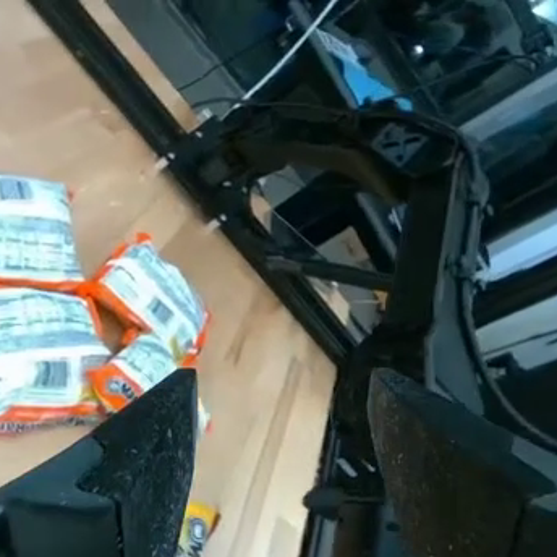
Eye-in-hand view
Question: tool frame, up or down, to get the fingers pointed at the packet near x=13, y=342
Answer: down

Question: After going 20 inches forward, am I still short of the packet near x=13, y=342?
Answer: no

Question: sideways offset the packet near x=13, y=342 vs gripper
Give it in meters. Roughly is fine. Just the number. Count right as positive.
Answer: -0.18

